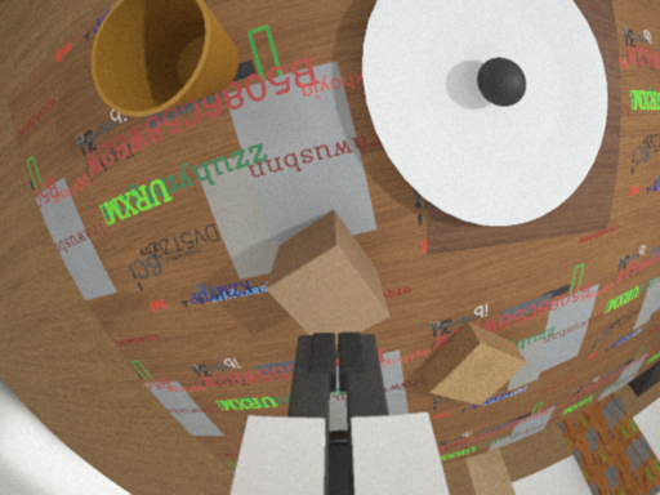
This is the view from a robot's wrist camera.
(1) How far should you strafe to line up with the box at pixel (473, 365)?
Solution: 0.165 meters right
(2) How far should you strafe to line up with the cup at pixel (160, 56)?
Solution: 0.136 meters left
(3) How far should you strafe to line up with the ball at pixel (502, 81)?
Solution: 0.126 meters right
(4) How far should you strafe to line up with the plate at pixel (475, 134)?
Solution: 0.124 meters right
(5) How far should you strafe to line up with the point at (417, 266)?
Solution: 0.084 meters right
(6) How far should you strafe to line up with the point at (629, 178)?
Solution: 0.382 meters right
